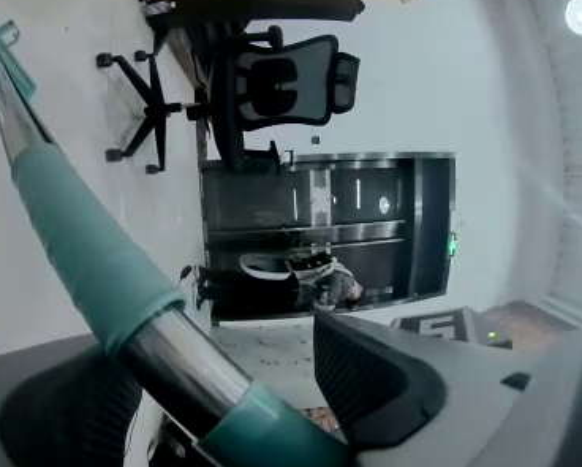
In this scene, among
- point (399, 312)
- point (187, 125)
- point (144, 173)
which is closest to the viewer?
point (144, 173)

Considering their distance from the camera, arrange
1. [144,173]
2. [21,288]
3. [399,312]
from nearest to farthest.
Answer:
[21,288]
[144,173]
[399,312]

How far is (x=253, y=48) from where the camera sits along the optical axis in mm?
915

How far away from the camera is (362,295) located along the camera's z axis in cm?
230.4

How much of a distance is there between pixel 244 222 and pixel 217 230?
1.073 ft

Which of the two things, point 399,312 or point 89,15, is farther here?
point 399,312

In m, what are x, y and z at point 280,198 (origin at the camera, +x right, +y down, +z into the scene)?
(-0.111, -0.393, 2.700)

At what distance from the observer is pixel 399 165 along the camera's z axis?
2.851m

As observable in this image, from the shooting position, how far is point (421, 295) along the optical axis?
3.151m

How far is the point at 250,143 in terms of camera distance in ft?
7.720

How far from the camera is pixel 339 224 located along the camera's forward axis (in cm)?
288.8

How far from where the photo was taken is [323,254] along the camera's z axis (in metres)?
2.184

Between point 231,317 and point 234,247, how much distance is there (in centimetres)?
83.1

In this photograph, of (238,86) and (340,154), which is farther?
(340,154)

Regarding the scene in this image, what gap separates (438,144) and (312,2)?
2395mm

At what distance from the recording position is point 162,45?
1053 millimetres

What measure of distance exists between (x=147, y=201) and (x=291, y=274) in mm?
1248

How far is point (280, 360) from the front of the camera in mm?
2244

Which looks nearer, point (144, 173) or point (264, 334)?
point (144, 173)

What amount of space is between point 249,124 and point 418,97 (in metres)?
2.448

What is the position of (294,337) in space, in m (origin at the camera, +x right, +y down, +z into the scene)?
(0.070, 1.140, 2.578)

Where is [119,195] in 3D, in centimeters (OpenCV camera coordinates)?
(-69.4, -14.4, 80.1)

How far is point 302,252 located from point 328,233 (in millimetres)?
373
